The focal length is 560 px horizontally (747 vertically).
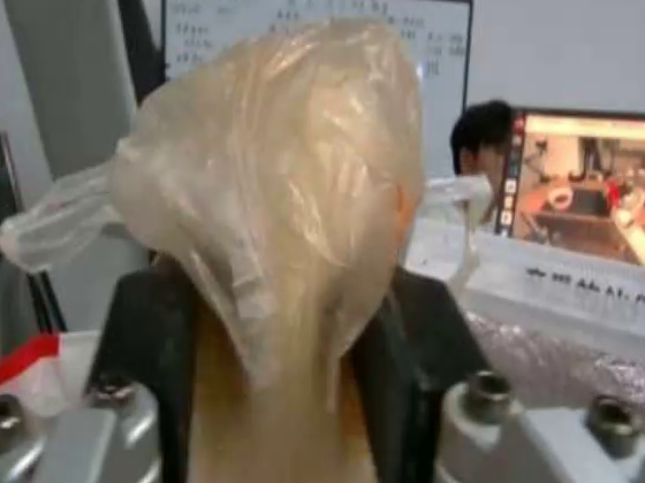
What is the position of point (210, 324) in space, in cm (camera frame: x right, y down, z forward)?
(-2.4, 1.3, 11.5)

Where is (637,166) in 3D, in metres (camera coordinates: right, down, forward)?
(0.562, -0.100, 1.116)

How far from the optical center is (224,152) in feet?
0.355

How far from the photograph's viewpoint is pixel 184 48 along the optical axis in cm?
259.7

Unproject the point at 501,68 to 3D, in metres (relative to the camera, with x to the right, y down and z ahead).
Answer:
(0.933, -0.687, 3.196)

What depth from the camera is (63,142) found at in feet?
5.374

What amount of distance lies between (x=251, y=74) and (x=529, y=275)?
0.129 meters

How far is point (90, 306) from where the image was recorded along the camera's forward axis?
2709 mm

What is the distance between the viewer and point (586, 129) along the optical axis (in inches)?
46.46

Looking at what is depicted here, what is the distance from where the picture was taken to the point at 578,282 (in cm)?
20.3

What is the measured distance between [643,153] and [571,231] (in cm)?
15.4

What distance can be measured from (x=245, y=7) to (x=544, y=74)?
5.403ft

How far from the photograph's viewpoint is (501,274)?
0.677 feet

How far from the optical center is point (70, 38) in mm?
1431

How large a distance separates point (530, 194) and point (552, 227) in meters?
0.063

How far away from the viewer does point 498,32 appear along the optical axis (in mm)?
3174

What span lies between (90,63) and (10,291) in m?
1.308
